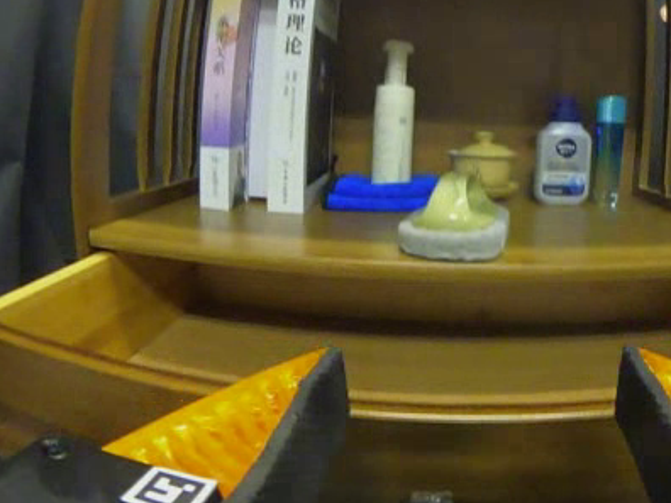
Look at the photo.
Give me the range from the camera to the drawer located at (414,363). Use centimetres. Approximately 45.8 centimetres.
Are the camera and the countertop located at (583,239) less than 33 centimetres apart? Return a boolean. False
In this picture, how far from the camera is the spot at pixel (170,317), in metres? Approximately 0.515 metres.
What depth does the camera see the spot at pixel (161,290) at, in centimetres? Approximately 49.7 centimetres.
